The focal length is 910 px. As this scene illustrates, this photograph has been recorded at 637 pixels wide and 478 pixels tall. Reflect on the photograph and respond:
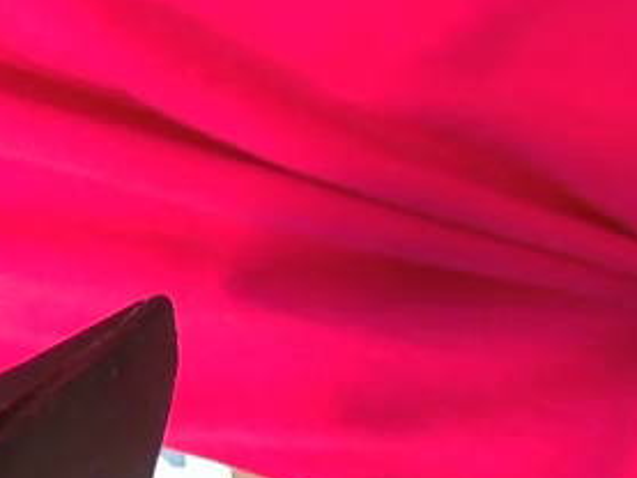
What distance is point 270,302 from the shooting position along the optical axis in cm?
17.3

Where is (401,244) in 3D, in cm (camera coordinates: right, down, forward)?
(1.5, 0.1, 16.0)

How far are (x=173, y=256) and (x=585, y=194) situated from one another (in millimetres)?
78

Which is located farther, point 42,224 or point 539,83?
point 42,224

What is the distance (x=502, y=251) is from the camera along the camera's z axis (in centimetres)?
15.5

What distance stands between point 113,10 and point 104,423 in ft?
0.234

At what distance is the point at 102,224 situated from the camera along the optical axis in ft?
0.589

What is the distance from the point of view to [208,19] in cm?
15.2

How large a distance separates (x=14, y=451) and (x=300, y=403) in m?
0.087

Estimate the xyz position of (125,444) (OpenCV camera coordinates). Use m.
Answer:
(-0.026, 0.028, 0.130)

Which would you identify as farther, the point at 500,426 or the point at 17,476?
the point at 500,426

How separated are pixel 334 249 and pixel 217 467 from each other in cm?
6.4

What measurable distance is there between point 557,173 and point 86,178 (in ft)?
0.283

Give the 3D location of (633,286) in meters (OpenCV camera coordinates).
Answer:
(0.054, 0.008, 0.151)

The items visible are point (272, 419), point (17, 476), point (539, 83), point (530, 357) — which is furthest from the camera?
point (272, 419)

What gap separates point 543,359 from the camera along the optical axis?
0.162 m

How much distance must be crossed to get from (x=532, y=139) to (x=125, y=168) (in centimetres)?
7.3

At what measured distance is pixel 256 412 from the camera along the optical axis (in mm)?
184

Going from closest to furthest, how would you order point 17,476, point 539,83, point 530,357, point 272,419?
point 17,476 → point 539,83 → point 530,357 → point 272,419

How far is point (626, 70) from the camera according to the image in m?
0.134

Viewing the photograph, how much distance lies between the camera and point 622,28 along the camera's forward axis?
0.133 metres

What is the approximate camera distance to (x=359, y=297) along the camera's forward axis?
6.61 inches

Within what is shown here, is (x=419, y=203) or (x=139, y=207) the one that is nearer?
(x=419, y=203)
